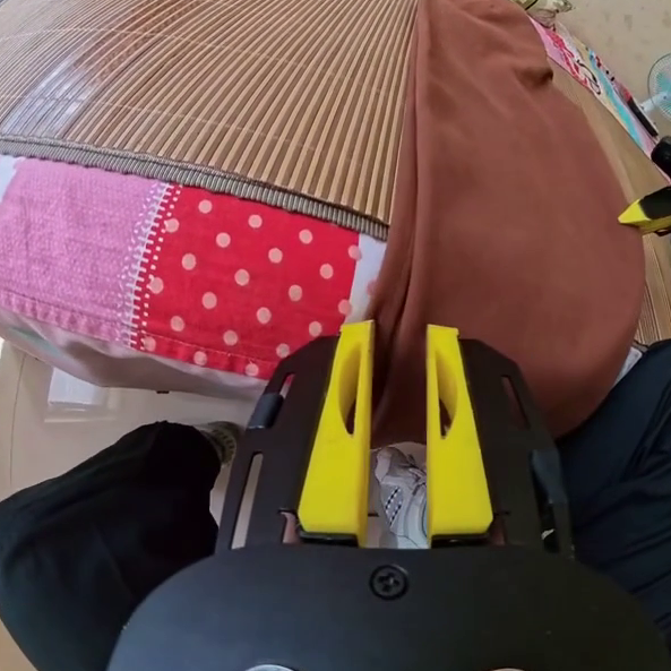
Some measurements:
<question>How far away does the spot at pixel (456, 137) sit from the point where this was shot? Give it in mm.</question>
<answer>243 mm</answer>
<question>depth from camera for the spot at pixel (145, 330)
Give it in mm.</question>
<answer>185 mm</answer>
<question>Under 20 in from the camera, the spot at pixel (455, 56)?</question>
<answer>yes</answer>
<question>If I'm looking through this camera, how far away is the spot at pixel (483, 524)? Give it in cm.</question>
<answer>5.6 cm</answer>
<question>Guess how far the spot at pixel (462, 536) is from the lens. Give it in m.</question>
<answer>0.057 m</answer>
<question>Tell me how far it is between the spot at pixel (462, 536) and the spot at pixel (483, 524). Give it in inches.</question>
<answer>0.2 in</answer>
